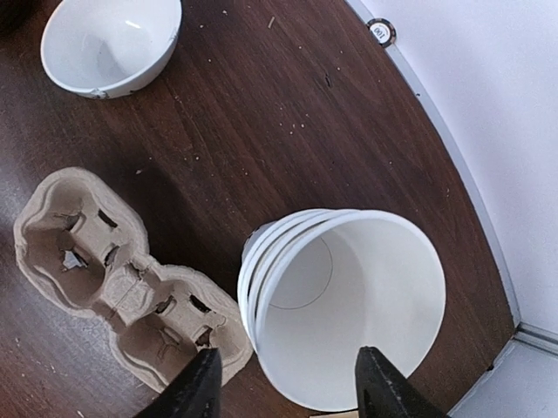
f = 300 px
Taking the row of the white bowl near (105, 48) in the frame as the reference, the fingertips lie below it.
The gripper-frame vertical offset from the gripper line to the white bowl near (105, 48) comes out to 14 cm up.
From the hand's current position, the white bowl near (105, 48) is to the left.
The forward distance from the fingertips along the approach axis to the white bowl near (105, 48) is 19 cm.
